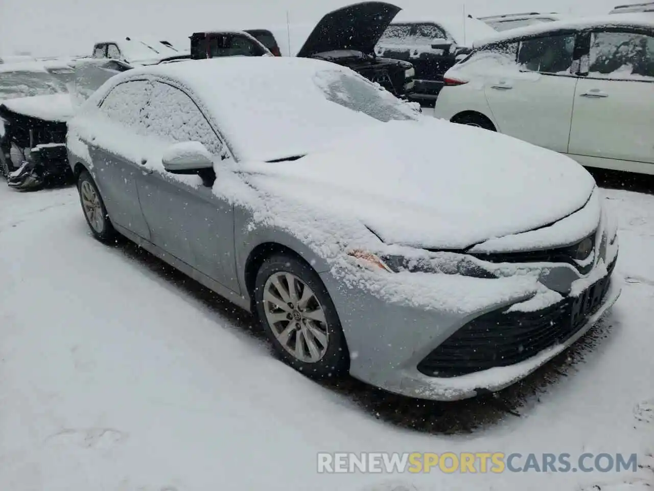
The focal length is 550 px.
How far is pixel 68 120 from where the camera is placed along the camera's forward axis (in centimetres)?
613

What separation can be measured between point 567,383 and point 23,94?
720cm

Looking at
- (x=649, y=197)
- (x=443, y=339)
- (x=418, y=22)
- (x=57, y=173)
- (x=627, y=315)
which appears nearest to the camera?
(x=443, y=339)

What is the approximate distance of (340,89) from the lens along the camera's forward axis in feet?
12.4

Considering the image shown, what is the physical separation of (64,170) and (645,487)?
6195 millimetres

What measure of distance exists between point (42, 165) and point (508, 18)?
37.2ft

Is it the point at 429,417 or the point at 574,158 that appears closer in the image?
the point at 429,417

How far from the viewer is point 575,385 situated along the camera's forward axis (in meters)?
2.67

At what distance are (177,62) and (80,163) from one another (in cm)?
138

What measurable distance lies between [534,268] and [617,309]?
4.48 feet

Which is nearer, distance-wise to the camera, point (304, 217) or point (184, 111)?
point (304, 217)

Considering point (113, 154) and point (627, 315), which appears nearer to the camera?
point (627, 315)

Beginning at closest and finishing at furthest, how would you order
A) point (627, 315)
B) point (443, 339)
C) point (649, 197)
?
point (443, 339)
point (627, 315)
point (649, 197)

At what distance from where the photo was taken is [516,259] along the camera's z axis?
2.30m

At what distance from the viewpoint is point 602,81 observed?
5082 mm

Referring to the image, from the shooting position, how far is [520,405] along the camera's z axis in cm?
257

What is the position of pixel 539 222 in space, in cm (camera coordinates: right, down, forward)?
(94, -10, 241)

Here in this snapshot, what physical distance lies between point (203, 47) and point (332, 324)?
801 centimetres

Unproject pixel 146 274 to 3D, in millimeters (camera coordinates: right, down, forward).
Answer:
(-1352, 217, 4109)

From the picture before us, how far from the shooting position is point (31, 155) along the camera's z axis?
6023 millimetres

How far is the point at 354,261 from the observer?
2348 millimetres

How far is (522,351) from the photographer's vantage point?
2355 millimetres

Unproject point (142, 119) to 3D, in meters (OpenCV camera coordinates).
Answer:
(-1.30, -0.88, 3.85)
